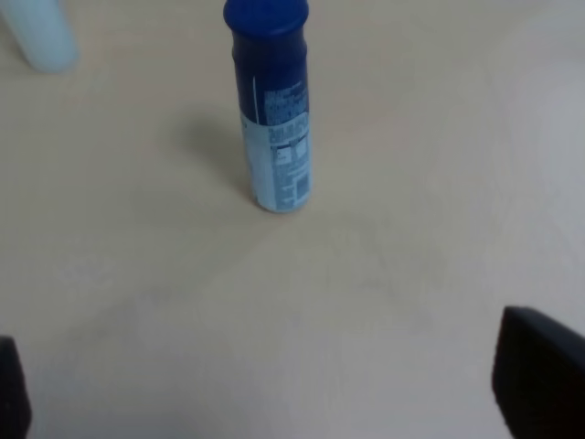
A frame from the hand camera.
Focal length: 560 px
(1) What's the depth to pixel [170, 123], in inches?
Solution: 20 in
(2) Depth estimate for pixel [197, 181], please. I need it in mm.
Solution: 480 mm
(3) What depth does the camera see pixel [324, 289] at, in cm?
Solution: 42 cm
